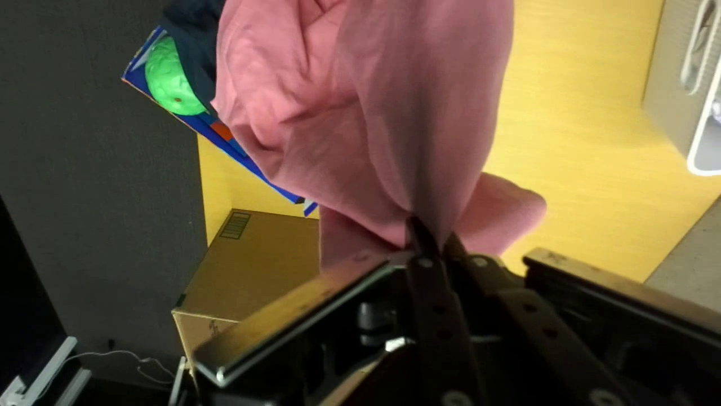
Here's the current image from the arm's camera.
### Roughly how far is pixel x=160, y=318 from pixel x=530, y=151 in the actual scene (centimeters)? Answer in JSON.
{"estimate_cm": 239.4}

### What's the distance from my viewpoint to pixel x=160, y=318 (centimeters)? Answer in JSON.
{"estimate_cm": 242.8}

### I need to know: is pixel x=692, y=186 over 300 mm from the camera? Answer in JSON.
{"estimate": true}

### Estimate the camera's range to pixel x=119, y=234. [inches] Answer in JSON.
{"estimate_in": 79.5}

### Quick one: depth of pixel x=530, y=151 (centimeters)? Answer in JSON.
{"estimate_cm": 68.8}

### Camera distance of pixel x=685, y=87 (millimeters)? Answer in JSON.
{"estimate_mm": 494}

